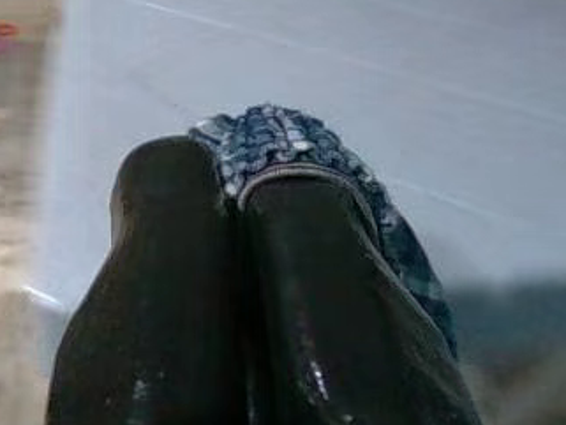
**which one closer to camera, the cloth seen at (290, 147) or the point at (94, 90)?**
the cloth seen at (290, 147)

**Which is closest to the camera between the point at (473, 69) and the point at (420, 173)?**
the point at (420, 173)

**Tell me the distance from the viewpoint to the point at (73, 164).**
0.309 meters

